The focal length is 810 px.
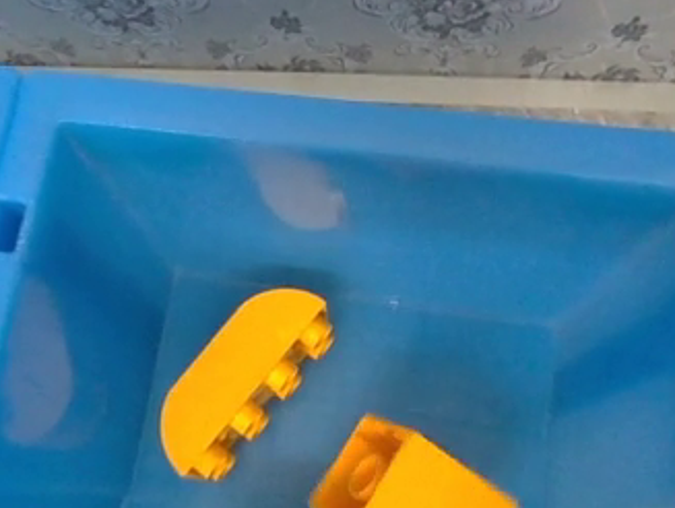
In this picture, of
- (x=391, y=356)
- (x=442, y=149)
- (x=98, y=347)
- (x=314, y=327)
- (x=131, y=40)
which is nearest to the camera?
(x=442, y=149)

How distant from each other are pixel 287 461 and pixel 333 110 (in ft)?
0.419

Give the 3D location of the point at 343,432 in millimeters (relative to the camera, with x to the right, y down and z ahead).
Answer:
(2, 56, 254)

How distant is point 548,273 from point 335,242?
55 millimetres

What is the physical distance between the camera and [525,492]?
0.247 metres

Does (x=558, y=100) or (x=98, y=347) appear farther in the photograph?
(x=558, y=100)

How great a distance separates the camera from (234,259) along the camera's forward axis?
0.242 metres

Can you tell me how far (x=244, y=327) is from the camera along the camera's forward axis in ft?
0.767

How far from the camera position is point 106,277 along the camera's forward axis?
0.208m

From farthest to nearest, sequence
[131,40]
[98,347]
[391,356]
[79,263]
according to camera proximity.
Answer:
[131,40], [391,356], [98,347], [79,263]

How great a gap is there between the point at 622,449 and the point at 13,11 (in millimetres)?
246

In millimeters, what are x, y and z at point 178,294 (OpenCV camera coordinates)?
(-53, 13, 263)

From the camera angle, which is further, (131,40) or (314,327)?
(131,40)

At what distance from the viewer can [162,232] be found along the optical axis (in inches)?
8.81

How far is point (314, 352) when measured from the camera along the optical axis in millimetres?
243

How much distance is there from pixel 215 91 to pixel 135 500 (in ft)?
0.465

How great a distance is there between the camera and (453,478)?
0.217 m

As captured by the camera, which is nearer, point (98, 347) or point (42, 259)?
point (42, 259)

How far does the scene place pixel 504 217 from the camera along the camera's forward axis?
0.184 m

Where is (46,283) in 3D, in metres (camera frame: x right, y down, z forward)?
(-0.064, 0.007, 0.173)

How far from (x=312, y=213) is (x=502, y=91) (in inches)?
5.54

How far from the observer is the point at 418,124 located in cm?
16.5

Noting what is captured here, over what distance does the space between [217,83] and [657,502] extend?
0.733 feet
